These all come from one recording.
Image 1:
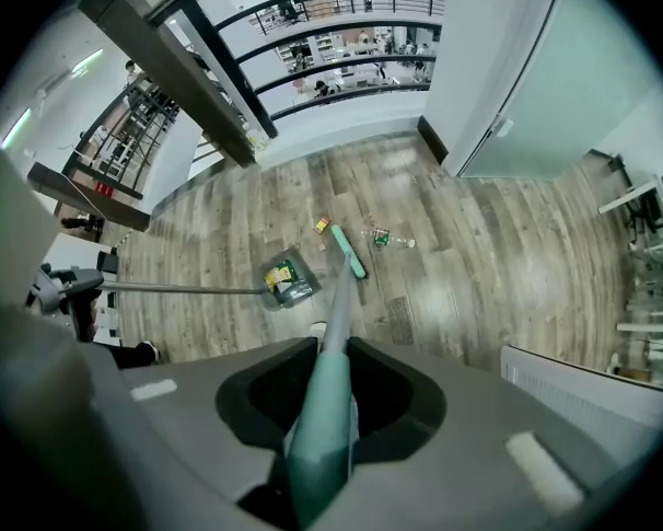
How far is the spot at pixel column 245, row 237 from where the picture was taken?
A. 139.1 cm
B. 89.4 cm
B
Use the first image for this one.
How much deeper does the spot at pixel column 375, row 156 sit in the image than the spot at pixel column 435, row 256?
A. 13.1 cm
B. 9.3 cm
A
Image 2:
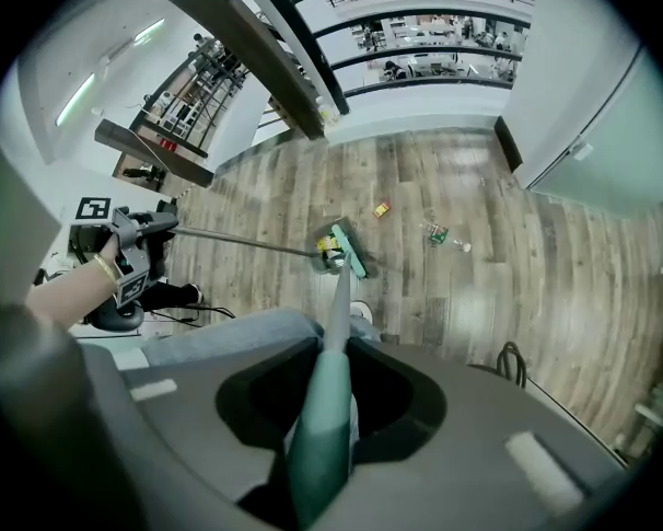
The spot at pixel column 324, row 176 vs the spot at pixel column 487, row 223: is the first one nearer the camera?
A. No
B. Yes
A
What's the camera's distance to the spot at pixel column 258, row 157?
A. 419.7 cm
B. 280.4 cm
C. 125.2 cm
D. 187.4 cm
C
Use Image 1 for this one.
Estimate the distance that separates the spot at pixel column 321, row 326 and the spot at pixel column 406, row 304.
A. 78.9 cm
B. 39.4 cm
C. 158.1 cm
B
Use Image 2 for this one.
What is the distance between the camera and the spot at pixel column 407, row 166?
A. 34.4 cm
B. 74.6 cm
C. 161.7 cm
B
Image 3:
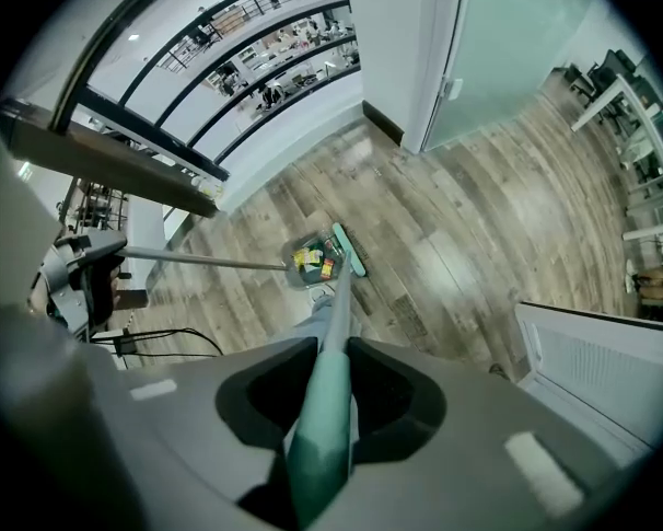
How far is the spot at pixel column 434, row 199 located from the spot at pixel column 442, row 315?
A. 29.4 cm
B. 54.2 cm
B
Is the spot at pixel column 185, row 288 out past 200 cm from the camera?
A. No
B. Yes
A
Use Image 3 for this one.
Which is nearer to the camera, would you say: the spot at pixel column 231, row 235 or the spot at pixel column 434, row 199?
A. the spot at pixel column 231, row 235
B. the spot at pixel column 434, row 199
B
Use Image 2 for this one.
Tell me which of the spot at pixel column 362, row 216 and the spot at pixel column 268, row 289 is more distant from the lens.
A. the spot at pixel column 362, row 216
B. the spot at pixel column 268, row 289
B
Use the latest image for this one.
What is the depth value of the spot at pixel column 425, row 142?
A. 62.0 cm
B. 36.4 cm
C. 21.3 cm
A
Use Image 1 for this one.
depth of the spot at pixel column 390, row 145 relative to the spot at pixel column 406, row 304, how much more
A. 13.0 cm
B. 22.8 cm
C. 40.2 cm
A
